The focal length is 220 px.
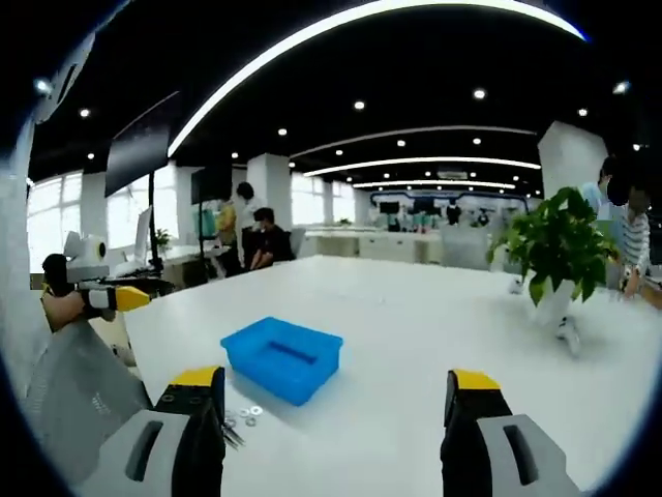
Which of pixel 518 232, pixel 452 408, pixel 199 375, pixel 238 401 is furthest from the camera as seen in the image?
pixel 518 232

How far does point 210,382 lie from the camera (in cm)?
11.2

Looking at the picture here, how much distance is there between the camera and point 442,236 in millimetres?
1585

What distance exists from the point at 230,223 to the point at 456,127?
143.28 inches

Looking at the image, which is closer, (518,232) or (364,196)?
(518,232)

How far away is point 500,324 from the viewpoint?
1.335 feet

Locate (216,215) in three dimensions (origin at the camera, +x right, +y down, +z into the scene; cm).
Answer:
(-113.9, -49.0, 187.5)

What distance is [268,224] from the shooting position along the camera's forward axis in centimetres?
224.6

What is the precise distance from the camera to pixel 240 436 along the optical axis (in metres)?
0.184

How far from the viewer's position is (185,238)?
11.811 feet

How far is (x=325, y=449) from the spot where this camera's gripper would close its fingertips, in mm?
149

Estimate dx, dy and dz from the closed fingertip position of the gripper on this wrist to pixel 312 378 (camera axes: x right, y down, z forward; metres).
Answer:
(-0.032, 0.085, 0.134)

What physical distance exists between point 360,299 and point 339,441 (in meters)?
0.465

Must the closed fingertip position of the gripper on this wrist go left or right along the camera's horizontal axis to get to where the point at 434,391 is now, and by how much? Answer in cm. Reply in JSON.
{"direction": "right", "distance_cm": 14.1}

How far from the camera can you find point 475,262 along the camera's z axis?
144.7 centimetres

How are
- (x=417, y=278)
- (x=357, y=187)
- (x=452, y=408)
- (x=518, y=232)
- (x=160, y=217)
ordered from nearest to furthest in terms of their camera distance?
1. (x=452, y=408)
2. (x=518, y=232)
3. (x=417, y=278)
4. (x=160, y=217)
5. (x=357, y=187)

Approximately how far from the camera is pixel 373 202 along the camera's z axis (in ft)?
17.839

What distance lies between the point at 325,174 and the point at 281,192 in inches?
64.21

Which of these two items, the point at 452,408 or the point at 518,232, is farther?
the point at 518,232

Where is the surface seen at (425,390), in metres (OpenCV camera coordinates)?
(0.132, 0.179, 0.259)

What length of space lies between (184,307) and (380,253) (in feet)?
8.406

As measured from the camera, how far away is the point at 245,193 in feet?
8.199

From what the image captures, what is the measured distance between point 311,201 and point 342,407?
5.634 metres

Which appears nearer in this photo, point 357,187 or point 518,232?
point 518,232

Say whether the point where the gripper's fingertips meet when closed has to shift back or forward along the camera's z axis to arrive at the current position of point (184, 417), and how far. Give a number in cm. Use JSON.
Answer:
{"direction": "back", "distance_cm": 5.4}

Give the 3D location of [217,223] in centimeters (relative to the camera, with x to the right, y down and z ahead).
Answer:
(-110.5, -41.0, 185.0)

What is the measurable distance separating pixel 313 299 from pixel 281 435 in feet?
1.512
